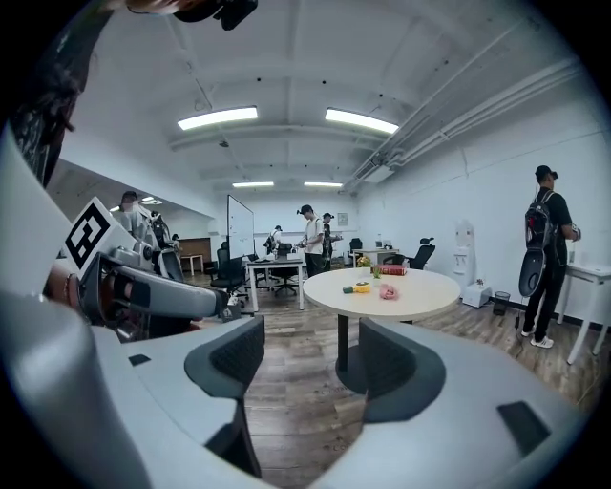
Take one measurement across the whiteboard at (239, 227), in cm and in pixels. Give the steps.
Real size ≈ 90.7 cm
Edges: (239, 202), (241, 256)
Size in the image = √((241 - 239)² + (256 - 202)²) = 54 px
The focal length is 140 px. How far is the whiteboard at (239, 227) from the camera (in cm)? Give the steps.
Distance = focal length × real size / size in the image = 140 × 90.7 / 54 = 235.1 cm
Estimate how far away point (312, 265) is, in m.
2.627
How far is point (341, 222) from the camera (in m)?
5.727
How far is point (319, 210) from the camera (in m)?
5.539
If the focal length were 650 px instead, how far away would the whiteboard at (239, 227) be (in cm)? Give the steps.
Distance = focal length × real size / size in the image = 650 × 90.7 / 54 = 1091.8 cm
